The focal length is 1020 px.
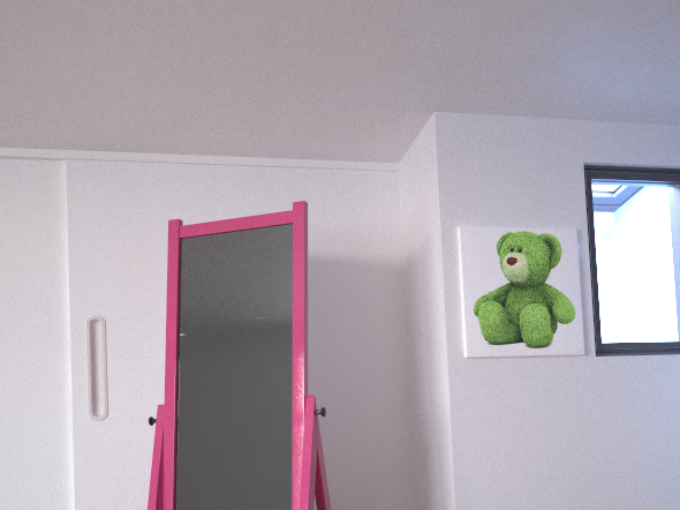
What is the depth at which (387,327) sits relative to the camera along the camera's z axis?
3719 mm

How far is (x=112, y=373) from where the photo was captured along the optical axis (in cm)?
340

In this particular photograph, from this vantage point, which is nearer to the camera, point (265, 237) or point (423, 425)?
point (265, 237)

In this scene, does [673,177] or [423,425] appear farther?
[673,177]

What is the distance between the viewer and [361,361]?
12.0ft

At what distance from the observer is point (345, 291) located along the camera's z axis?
3695mm

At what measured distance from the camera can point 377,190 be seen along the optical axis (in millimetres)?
3801

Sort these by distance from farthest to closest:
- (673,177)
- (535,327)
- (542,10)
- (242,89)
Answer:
(673,177) → (535,327) → (242,89) → (542,10)

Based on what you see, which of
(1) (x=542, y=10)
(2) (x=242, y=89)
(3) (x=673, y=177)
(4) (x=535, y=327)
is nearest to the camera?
(1) (x=542, y=10)

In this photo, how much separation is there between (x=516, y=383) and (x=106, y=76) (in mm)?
1644

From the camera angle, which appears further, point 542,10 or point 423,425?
point 423,425

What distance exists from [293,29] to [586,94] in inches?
43.4

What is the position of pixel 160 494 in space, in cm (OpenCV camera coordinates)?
(-55, 74, 310)

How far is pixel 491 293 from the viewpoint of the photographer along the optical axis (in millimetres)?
3440

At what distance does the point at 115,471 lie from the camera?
334cm

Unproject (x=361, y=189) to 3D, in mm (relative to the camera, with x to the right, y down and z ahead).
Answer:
(78, -236, 3783)

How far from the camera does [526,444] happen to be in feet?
11.2

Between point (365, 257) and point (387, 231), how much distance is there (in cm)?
13

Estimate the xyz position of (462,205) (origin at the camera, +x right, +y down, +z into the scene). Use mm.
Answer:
(416, -164, 3483)

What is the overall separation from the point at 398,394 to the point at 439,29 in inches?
51.8

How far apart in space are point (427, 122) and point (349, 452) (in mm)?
1185

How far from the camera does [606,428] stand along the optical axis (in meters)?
3.50

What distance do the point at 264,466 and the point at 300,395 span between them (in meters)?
0.24
